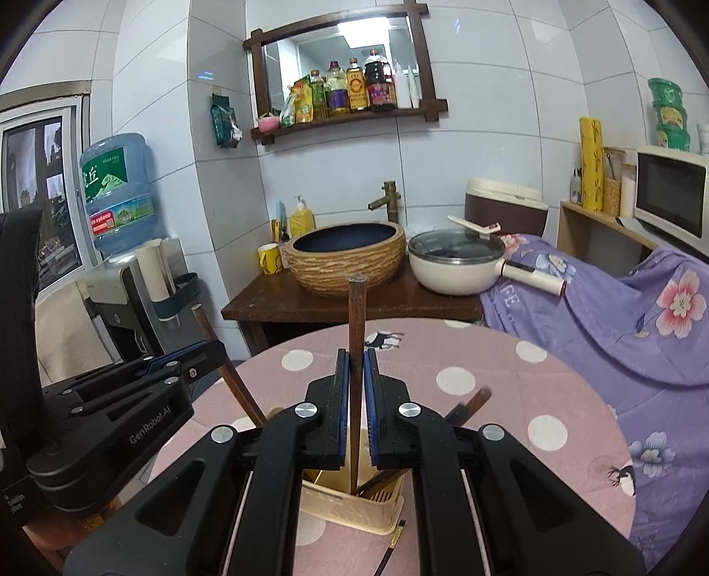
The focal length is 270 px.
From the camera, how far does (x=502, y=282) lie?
66.7 centimetres

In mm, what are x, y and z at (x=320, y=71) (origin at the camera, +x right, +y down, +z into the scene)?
(-138, -882, 860)

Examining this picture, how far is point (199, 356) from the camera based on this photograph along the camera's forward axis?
0.138m

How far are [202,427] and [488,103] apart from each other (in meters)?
1.320

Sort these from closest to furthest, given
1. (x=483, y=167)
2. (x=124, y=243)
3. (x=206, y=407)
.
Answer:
(x=206, y=407) → (x=124, y=243) → (x=483, y=167)

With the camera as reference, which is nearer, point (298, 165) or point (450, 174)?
point (450, 174)

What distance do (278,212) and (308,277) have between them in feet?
1.608

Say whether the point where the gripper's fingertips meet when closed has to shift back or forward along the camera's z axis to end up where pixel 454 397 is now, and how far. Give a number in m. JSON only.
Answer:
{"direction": "forward", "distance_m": 0.282}

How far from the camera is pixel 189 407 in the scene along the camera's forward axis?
91 mm

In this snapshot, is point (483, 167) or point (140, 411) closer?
point (140, 411)

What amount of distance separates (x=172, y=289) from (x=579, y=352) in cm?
112.7

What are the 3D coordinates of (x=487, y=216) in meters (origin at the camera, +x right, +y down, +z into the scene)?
(0.427, -0.224, 0.779)

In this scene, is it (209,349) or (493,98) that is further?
(493,98)

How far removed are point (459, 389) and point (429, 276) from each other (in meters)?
0.348

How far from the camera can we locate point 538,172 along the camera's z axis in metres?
0.862

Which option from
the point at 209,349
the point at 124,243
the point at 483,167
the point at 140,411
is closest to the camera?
the point at 140,411

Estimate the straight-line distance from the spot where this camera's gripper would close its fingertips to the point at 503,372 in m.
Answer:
0.430

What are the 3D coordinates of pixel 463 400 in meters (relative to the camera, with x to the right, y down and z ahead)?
(0.183, 0.192, 0.402)

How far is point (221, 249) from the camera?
853 mm

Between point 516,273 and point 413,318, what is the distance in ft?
0.962

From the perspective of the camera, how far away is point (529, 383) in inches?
15.48

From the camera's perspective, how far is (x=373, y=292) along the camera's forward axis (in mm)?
805

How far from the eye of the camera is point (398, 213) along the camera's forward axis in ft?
3.239

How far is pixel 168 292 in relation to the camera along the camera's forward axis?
0.677m

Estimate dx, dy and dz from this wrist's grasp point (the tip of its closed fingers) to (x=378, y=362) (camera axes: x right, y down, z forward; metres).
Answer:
(0.049, 0.116, 0.400)

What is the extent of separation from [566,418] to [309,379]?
48.0 cm

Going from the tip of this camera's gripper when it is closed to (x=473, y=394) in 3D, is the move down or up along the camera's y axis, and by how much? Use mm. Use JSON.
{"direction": "down", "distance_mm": 148}
